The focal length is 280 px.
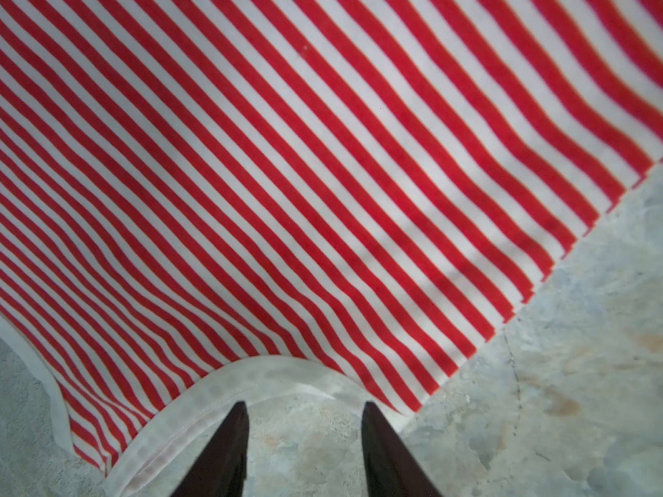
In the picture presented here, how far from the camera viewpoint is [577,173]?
109 mm

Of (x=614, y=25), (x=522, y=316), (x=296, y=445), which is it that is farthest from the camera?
(x=296, y=445)

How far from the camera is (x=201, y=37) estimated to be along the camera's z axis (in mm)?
104

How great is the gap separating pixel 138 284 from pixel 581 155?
0.191 meters

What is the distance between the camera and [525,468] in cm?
14.0

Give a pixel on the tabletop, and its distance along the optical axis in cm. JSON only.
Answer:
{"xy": [579, 387], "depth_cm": 12.9}

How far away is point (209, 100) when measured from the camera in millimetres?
109

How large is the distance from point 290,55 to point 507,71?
0.247ft

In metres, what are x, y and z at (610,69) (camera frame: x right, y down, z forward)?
(0.089, -0.054, 0.101)

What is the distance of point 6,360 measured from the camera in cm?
14.9

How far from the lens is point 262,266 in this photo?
124mm

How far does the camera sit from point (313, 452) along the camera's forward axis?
0.485 ft

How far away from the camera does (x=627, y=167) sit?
108 millimetres

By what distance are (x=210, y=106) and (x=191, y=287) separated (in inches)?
3.01

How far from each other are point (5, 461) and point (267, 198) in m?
0.265

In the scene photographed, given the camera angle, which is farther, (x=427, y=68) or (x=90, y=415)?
(x=90, y=415)

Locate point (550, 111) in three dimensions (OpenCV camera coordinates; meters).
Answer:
(0.074, -0.044, 0.105)

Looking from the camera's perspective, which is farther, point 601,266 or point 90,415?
point 90,415
